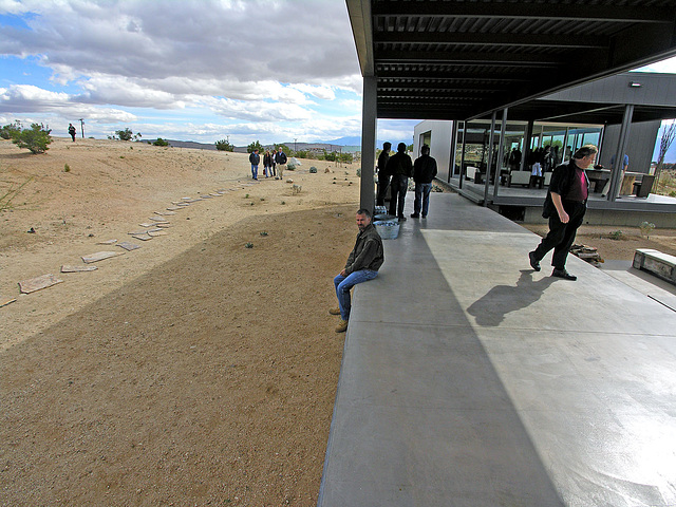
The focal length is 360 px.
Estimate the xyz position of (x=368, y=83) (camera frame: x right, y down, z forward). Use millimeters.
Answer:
(570, -3207, 6766)

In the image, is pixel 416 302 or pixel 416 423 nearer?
pixel 416 423

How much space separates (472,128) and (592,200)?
8.15 meters

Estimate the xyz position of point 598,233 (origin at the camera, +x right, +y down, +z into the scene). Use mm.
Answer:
(7332, -550, 10070)

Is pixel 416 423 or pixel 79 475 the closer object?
pixel 416 423

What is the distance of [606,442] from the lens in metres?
1.94

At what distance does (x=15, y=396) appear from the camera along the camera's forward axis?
10.5 feet

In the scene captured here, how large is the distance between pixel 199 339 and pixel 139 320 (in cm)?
104

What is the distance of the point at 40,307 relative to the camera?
4.84 m

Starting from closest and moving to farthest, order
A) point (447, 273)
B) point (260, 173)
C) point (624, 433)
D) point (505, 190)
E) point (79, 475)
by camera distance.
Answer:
point (624, 433) → point (79, 475) → point (447, 273) → point (505, 190) → point (260, 173)

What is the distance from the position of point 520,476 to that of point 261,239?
24.1 ft

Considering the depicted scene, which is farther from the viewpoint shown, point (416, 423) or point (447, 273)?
point (447, 273)

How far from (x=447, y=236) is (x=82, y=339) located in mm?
5654

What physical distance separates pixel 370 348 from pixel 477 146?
61.1 ft

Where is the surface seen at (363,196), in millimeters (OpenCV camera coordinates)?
(528, -1152, 7293)

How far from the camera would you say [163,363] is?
3.71m

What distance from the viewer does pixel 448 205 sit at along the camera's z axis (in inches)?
399

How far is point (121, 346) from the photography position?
402 centimetres

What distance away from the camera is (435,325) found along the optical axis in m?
3.18

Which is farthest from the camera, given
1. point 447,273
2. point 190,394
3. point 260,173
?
point 260,173

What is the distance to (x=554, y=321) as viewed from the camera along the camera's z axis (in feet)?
10.8

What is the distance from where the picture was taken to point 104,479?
2436mm

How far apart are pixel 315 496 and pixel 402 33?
591 cm
